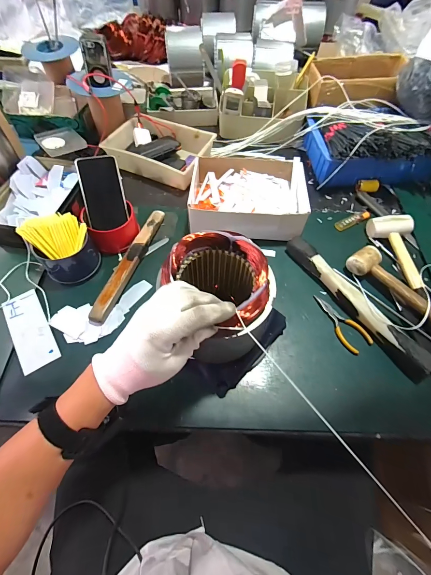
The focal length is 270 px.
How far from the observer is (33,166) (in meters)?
0.623

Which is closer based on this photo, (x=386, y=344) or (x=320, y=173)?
(x=386, y=344)

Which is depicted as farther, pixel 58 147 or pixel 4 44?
pixel 4 44

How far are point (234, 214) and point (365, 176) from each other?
1.242 ft

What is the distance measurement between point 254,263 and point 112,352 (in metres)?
0.206

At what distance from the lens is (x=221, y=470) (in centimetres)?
97.3

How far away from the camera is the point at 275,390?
0.443 m

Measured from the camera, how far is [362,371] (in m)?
0.460

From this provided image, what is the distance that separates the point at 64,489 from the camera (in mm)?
512

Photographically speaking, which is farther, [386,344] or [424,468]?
[424,468]

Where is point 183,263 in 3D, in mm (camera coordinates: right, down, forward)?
(-44, -34, 379)

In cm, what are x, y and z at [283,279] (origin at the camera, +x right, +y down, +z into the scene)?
(13.3, -1.6, 53.8)

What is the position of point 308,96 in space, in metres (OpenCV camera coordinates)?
(0.253, -0.519, 0.749)

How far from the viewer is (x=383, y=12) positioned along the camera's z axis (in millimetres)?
1051

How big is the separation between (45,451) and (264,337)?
1.060 ft

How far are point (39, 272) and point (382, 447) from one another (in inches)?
38.22

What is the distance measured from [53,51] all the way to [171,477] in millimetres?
1120

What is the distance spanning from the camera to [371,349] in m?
0.473

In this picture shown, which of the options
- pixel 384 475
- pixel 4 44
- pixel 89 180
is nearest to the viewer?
pixel 89 180

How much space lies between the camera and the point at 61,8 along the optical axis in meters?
1.114

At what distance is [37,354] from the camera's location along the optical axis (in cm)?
45.7

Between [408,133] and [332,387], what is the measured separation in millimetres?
594

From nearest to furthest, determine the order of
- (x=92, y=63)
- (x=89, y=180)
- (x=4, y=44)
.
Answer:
(x=89, y=180), (x=92, y=63), (x=4, y=44)
